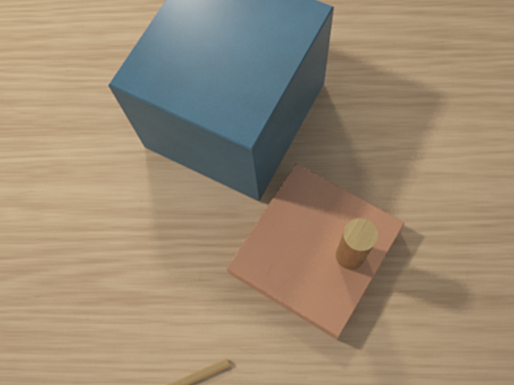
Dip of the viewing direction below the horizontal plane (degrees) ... 68
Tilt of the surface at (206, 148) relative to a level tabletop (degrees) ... 90
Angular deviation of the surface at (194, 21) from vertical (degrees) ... 90
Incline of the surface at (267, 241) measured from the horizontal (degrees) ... 0
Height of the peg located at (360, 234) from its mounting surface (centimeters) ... 4.3
